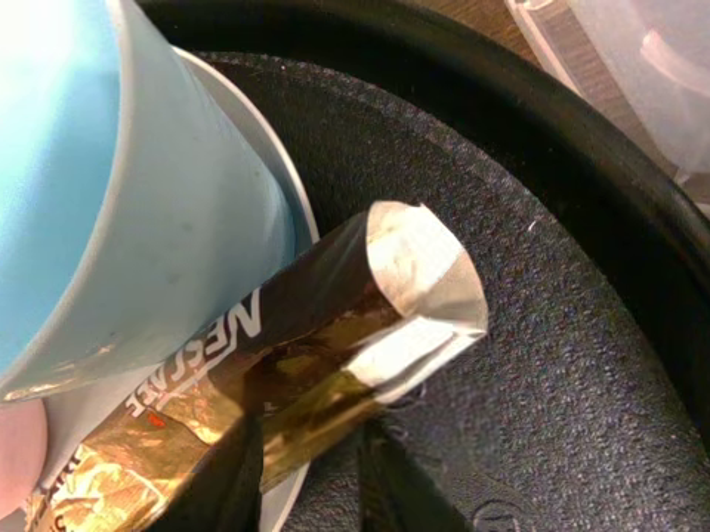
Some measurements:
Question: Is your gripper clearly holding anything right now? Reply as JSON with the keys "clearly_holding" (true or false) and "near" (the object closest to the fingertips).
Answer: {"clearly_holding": false, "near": "shiny brown and gold packet"}

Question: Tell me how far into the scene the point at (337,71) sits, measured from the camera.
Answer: 14.7 cm

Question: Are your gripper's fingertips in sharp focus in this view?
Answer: No, the dark fingertips at the bottom edge look blurry.

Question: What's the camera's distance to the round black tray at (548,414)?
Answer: 12.1 cm

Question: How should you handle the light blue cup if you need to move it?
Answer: Grip it gently by its side and keep it upright, in case there is something in it.

